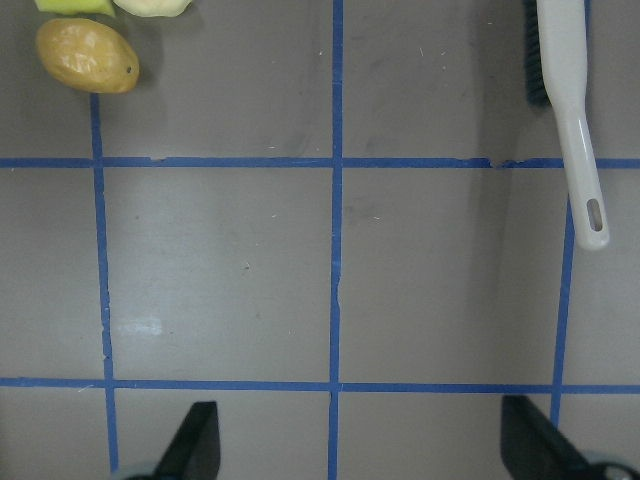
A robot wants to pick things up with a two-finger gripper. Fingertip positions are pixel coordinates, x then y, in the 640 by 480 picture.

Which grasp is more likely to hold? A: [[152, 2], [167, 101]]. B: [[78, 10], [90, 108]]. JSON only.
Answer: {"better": "B", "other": "misses"}

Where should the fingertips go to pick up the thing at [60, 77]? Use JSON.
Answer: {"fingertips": [[89, 12], [97, 105]]}

